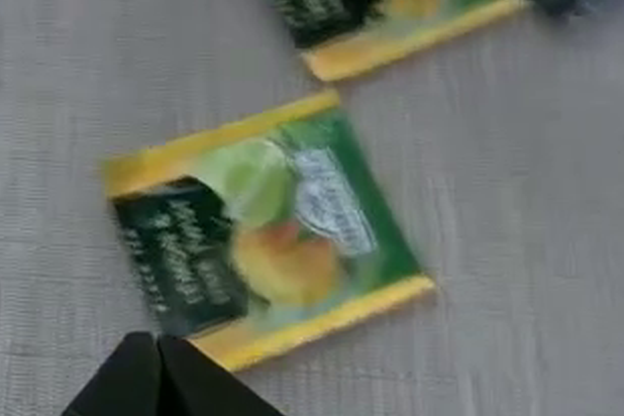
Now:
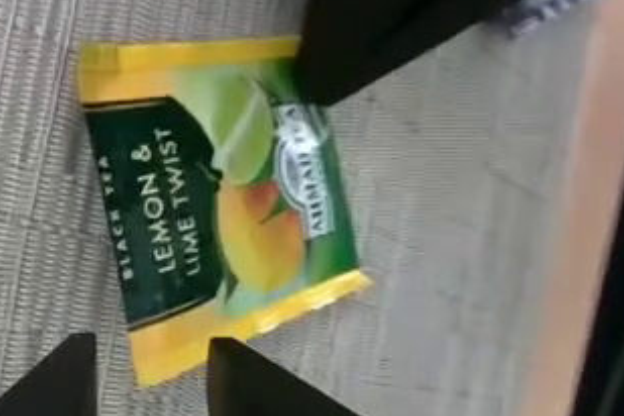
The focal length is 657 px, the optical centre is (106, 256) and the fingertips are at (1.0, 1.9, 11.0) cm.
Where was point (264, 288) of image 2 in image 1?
[301, 304]
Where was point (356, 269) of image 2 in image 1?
[417, 275]
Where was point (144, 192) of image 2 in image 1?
[168, 249]
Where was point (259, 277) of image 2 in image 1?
[293, 296]
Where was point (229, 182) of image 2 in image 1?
[246, 226]
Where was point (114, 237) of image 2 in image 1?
[146, 283]
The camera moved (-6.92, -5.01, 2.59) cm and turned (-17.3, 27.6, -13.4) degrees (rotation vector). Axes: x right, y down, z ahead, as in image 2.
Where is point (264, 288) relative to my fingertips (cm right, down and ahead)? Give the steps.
Match in image 1: (301, 304)
Lens distortion: small
With the camera's turn undone = (301, 304) rotated by (17.3, -27.6, 13.4) degrees = (-14, 108)
Shift in x = -14 - 264 = -278 px
Pixels from centre = -14 - 106 = -120 px
Depth = (focal length * move right - pixels from centre * move ahead) / shift = (657 * (-6.92) - (-120) * 2.59) / (-278) = (-4546.44 - (-310.8)) / (-278) = -4235.64 / (-278) = 15.2 cm
Right of the camera = (x - centre x) * depth / focal length = (264 - 106) * 15.2 / 657 = 3.7 cm
Down from the camera = (y - centre y) * depth / focal length = (288 - 256) * 15.2 / 657 = 0.7 cm
Offset = (right, down, depth) - fingertips = (3.7, 0.7, 15.2) - (1.0, 1.9, 11.0) = (2.7, -1.2, 4.2) cm
Would closing now pinch that exact spot? no
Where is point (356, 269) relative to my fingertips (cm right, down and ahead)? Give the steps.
Match in image 1: (417, 275)
Lens distortion: small
With the camera's turn undone = (417, 275) rotated by (17.3, -27.6, 13.4) degrees = (95, 110)
Shift in x = 95 - 356 = -261 px
Pixels from centre = 95 - 106 = -11 px
Depth = (focal length * move right - pixels from centre * move ahead) / shift = (657 * (-6.92) - (-11) * 2.59) / (-261) = (-4546.44 - (-28.49)) / (-261) = -4517.95 / (-261) = 17.3 cm
Right of the camera = (x - centre x) * depth / focal length = (356 - 106) * 17.3 / 657 = 6.6 cm
Down from the camera = (y - centre y) * depth / focal length = (269 - 256) * 17.3 / 657 = 0.3 cm
Offset = (right, down, depth) - fingertips = (6.6, 0.3, 17.3) - (1.0, 1.9, 11.0) = (5.6, -1.6, 6.3) cm
Would closing now pinch that exact spot? no
